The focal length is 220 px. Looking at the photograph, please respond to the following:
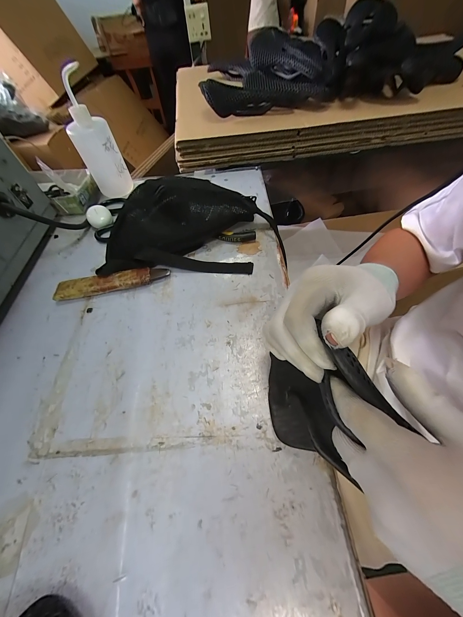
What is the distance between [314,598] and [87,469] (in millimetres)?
243

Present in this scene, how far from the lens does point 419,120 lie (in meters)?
0.528

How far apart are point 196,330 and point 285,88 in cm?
64.9

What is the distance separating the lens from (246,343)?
0.310 m

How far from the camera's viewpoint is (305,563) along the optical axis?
194 mm

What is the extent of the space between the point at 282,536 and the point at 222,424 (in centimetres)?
10.9

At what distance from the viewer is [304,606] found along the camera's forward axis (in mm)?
182

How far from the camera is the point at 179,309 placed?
348 mm

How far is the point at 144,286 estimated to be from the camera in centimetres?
37.7

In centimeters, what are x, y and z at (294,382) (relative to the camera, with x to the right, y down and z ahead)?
(7.0, 8.3, 24.8)

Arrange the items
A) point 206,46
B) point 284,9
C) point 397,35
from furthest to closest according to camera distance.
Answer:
point 284,9
point 206,46
point 397,35

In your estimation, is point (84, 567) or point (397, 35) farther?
point (397, 35)

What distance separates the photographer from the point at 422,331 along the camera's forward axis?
354 mm

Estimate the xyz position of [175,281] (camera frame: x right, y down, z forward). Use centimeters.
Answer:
(-9.5, -4.7, 37.9)

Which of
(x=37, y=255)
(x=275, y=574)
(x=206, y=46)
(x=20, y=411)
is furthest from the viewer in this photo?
(x=206, y=46)

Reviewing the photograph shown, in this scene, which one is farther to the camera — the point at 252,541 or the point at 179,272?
the point at 179,272

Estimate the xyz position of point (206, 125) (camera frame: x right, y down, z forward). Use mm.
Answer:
(-61, -449, 542)

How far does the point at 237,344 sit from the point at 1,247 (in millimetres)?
415

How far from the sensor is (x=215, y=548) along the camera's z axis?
20.4 centimetres

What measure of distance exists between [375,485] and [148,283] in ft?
1.201

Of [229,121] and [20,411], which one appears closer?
[20,411]

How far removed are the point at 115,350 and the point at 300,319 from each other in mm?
268

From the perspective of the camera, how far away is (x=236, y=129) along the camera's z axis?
1.764ft
